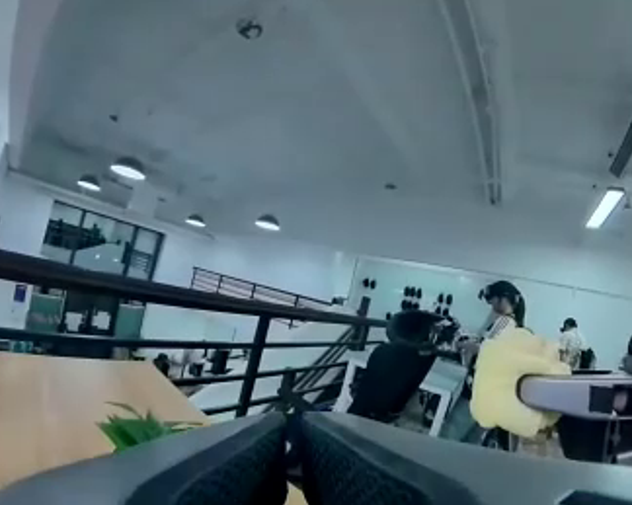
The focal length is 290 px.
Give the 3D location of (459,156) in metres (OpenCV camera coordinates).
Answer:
(2.057, -1.371, 3.966)

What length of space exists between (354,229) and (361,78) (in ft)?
9.988

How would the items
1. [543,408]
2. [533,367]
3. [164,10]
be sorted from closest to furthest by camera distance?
[543,408], [533,367], [164,10]

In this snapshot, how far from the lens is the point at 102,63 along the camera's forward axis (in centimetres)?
288.0

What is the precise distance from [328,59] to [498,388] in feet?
11.129

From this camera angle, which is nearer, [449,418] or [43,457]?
[43,457]

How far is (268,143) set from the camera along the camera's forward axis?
15.087 ft

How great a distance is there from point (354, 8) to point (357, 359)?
115.41 inches

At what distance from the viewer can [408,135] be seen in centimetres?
380.5

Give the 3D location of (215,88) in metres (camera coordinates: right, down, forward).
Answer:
(-1.264, -2.156, 3.435)

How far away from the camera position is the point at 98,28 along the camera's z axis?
7.642ft

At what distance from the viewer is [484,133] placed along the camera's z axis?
3.221m

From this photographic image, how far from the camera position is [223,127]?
169.57 inches

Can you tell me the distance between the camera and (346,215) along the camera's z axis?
5793mm

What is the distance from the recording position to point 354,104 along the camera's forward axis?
343.8 centimetres

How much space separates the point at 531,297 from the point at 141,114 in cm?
682.4

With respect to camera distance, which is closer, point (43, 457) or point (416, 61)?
point (43, 457)

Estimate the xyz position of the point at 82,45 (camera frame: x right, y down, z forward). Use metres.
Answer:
(-2.754, -2.595, 2.539)

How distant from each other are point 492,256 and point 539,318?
4.093 feet

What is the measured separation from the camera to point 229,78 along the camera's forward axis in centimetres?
324.3

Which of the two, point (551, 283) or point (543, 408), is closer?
point (543, 408)

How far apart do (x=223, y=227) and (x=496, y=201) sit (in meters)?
5.604

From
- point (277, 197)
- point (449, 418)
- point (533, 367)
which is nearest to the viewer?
point (533, 367)
